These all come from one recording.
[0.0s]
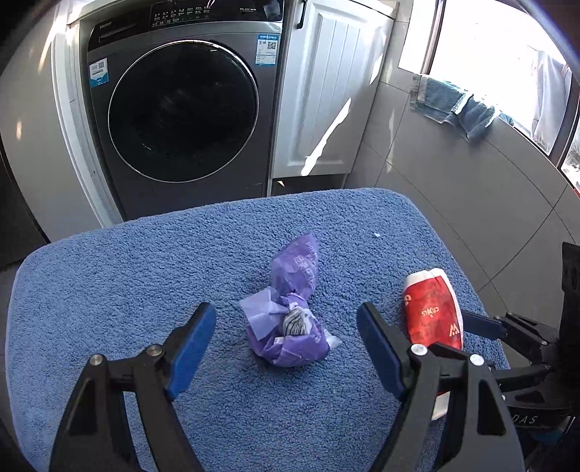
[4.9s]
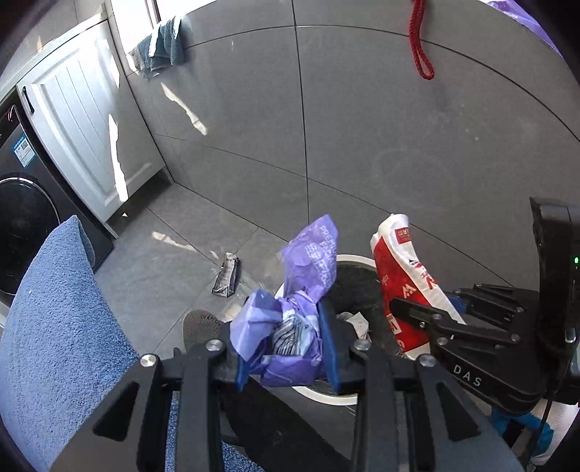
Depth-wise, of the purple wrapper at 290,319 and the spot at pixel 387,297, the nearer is the purple wrapper at 290,319.
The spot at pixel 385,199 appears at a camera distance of 35.7 cm.
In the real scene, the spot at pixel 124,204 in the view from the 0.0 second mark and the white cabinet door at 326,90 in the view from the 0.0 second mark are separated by 85.8 cm, point to point.
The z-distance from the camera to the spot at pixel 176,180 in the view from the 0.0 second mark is 67.7 cm.
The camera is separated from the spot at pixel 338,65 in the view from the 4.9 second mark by 21.7 cm.
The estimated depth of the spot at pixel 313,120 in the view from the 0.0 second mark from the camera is 73.9 cm.
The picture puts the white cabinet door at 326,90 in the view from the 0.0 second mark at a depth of 65.4 cm.
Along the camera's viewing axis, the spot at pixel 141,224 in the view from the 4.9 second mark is 85.9 cm out.
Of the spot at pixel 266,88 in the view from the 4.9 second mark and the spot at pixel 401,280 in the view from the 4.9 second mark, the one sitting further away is the spot at pixel 266,88 in the view from the 4.9 second mark.
